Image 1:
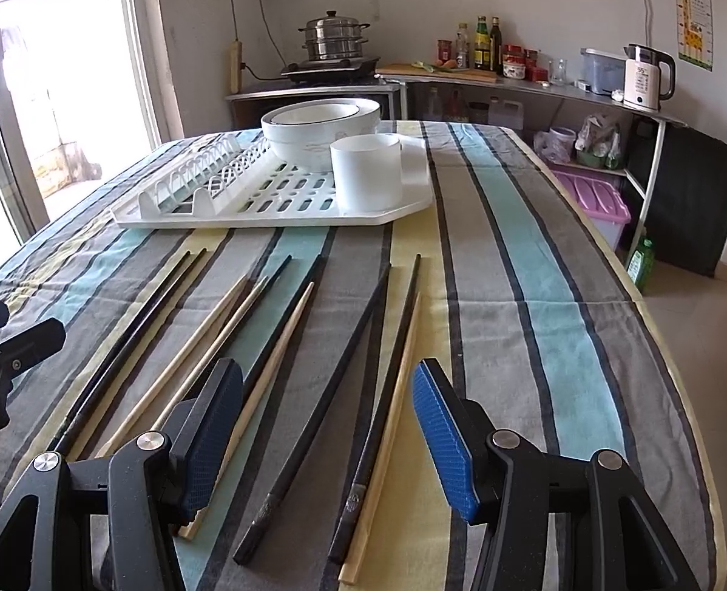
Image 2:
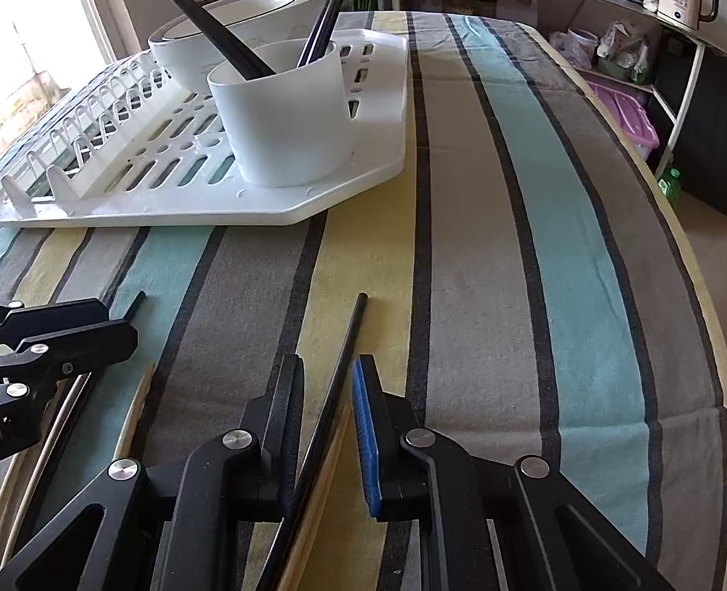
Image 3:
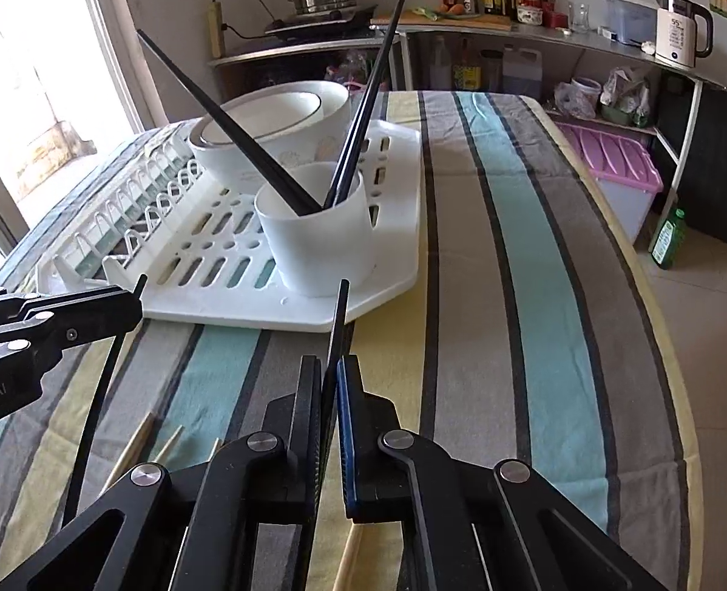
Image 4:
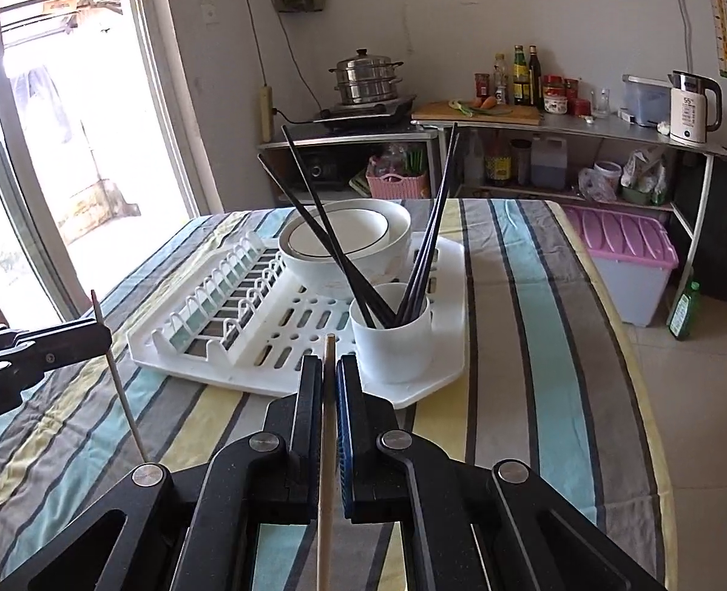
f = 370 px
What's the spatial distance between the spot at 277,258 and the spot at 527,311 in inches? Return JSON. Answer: {"estimate_in": 13.5}
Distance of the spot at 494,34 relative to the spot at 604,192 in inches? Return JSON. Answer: {"estimate_in": 30.3}
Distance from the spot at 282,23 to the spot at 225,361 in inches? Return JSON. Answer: {"estimate_in": 65.6}
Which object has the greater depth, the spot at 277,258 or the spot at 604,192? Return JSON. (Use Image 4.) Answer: {"estimate": "spot at 604,192"}
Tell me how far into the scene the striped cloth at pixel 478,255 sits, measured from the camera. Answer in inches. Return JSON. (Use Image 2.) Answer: {"estimate_in": 6.5}
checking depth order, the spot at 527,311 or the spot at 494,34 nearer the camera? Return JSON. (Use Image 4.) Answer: {"estimate": "spot at 527,311"}
